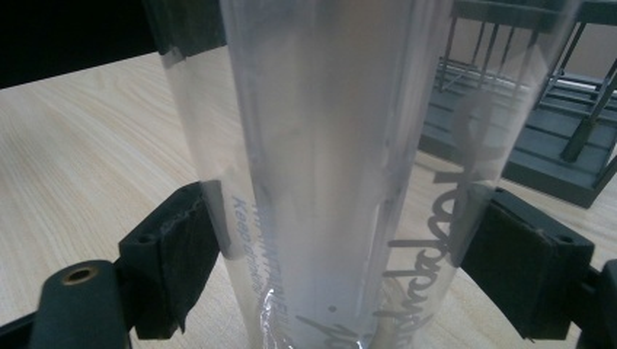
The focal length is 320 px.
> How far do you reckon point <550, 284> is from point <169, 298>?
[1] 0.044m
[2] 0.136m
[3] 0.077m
[3] 0.077m
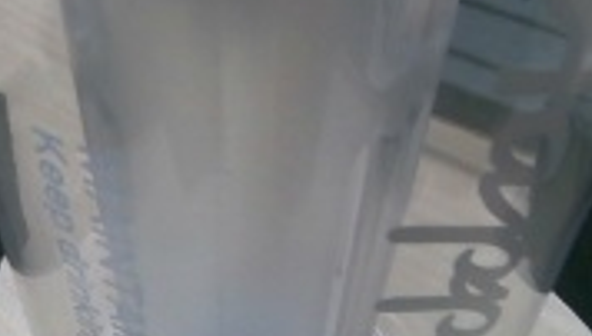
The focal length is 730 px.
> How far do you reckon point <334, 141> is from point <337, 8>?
0.012m
